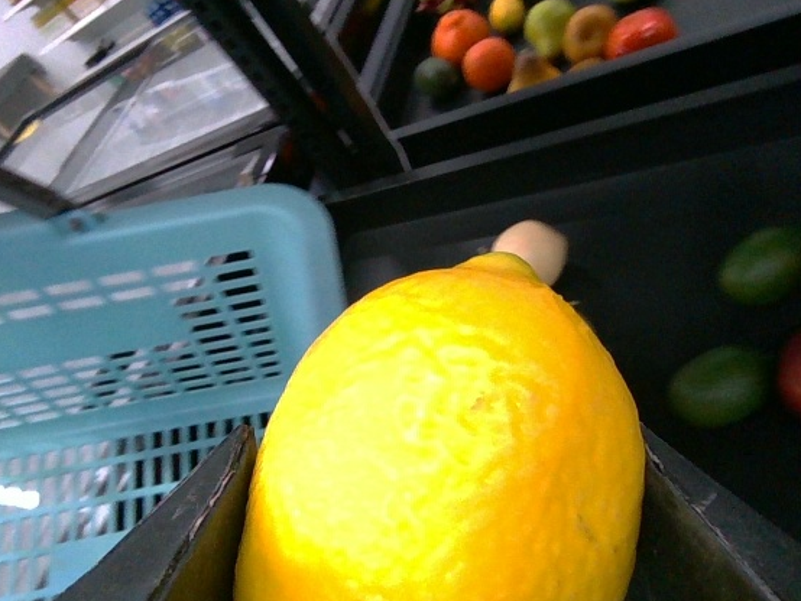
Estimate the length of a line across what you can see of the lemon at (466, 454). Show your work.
Actual span ~ 5.5 cm
Edge pixels: (258, 454), (644, 454)
Span in the image = 644 - 258 = 386 px
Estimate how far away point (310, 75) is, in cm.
74.6
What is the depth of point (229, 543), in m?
0.08
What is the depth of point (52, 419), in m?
0.40
